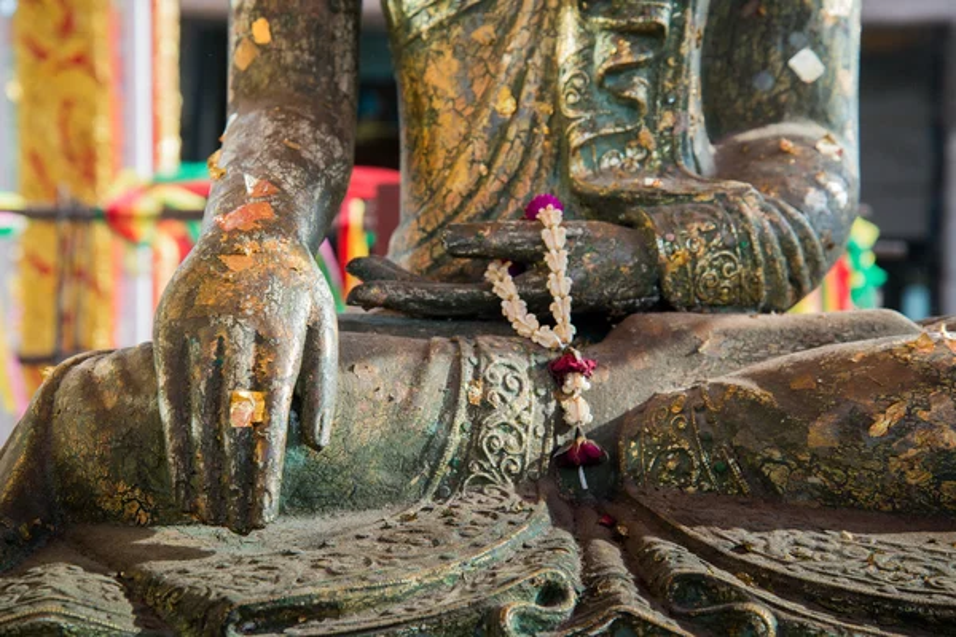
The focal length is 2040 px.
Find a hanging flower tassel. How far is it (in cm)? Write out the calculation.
Pixel: (555, 335)
Opposite edges: (529, 204), (587, 488)
Span in pixels = sqrt((587 - 529)^2 + (488 - 204)^2) = 290 px
Actual span: about 18.0 cm
Depth = focal length * actual span / span in pixels = 2040 * 18.0 / 290 = 126.6 cm
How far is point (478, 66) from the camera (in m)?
1.41
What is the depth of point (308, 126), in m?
1.35
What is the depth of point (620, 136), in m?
1.38
